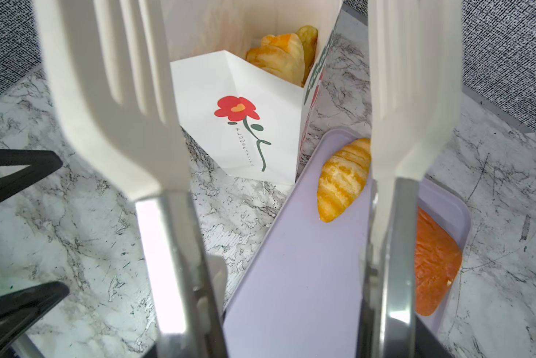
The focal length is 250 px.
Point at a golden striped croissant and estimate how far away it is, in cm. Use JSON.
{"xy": [347, 168], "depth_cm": 35.9}
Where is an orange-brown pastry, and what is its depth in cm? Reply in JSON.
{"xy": [437, 253], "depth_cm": 33.4}
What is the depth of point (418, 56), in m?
0.063
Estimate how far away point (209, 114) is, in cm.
21.2
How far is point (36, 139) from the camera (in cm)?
40.0
